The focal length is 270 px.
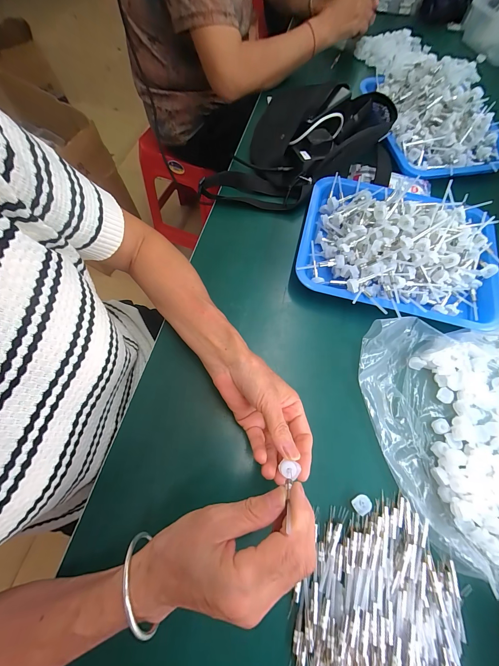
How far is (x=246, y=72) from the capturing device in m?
0.57

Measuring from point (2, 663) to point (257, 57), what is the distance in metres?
0.89

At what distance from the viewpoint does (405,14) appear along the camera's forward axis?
0.74 metres

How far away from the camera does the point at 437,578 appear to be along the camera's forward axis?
0.26 m

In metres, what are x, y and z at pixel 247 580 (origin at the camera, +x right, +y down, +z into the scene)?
(-0.002, 0.147, 0.159)

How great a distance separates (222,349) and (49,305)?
0.16 meters

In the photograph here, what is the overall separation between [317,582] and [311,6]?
1.12 meters

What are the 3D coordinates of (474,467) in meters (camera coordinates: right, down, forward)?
(0.248, 0.150, 0.301)

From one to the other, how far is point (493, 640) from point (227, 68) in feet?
3.18

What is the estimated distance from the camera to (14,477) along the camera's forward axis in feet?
0.66

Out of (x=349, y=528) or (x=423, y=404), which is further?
(x=423, y=404)

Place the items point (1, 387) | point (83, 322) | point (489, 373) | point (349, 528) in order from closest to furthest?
point (1, 387) < point (83, 322) < point (349, 528) < point (489, 373)

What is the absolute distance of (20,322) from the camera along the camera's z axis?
19.8 cm

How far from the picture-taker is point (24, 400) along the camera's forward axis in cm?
20.5

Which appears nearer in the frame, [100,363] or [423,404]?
[100,363]

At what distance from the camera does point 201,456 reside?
0.30 m

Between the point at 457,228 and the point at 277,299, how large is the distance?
25.9 cm

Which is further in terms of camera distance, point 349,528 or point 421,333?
point 421,333

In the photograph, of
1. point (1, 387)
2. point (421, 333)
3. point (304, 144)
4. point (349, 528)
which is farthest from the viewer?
point (304, 144)

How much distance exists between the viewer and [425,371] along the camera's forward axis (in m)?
0.36

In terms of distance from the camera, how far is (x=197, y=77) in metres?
0.64

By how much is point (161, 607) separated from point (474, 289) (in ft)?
1.68

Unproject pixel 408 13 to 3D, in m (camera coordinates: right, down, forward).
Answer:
(0.430, -0.868, 0.739)
